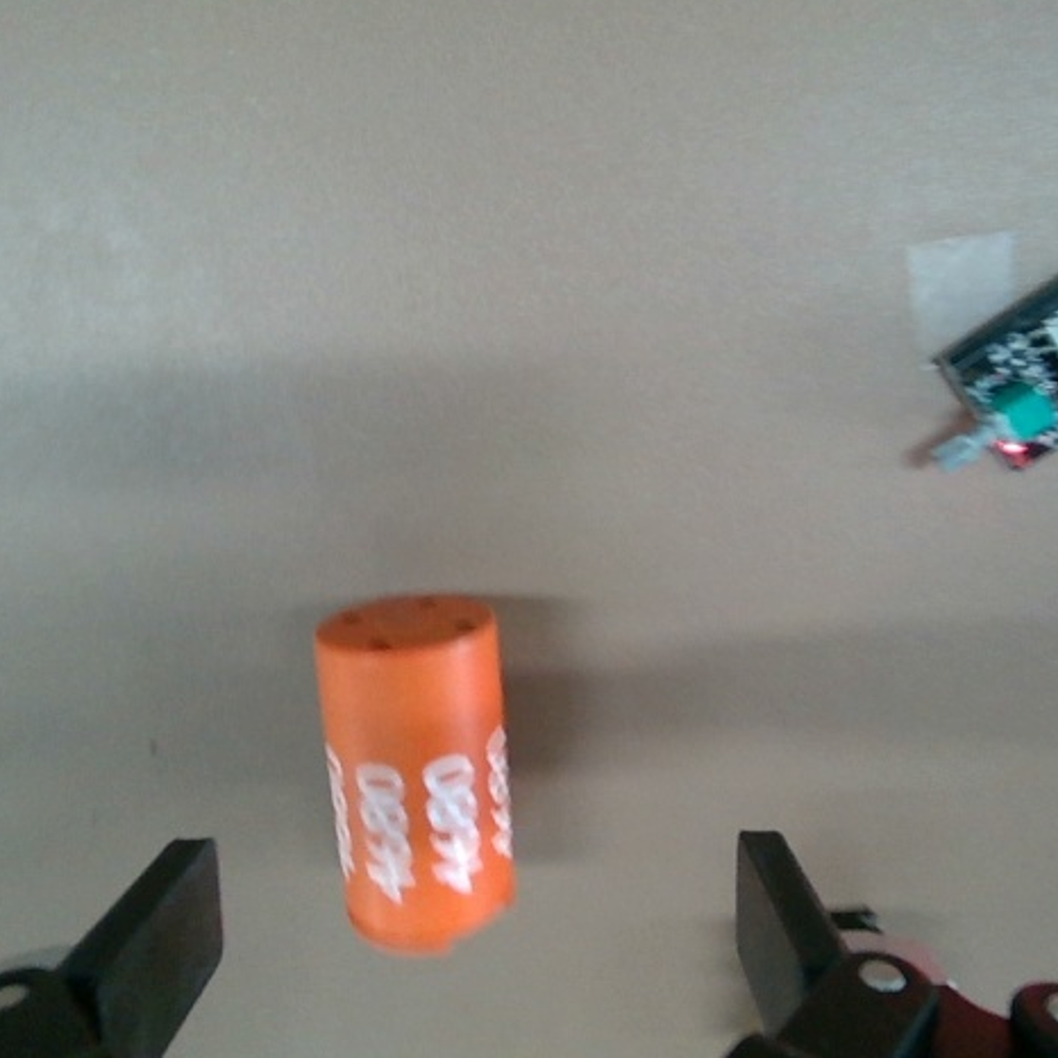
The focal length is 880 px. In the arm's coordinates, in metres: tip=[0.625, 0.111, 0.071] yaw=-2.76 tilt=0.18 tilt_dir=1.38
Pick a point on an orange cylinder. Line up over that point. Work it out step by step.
Orange cylinder: at (412, 711)
Spot straight below the gripper: (530, 675)
Error right in the picture ≈ -0.024 m
Error up in the picture ≈ 0.007 m, after correcting for the viewing angle (in raw pixels, the point is below the landing spot)
Picture right, in the arm's axes = (cos(yaw), sin(yaw)) = (cos(-2.76), sin(-2.76)) = (-0.928, -0.372)
Picture up, in the arm's axes = (-sin(yaw), cos(yaw)) = (0.372, -0.928)
Move = error right · picture right + error up · picture up = -0.024 · (-0.928, -0.372) + 0.007 · (0.372, -0.928) = (0.025, 0.002) m
New position = tip + move = (0.625, 0.111) + (0.025, 0.002) = (0.650, 0.113) m
Length of the move = √(0.025² + 0.002²) = 0.025 m
Lined up to begin with (within 0.02 m)? 0.025 ≥ 0.02, so no
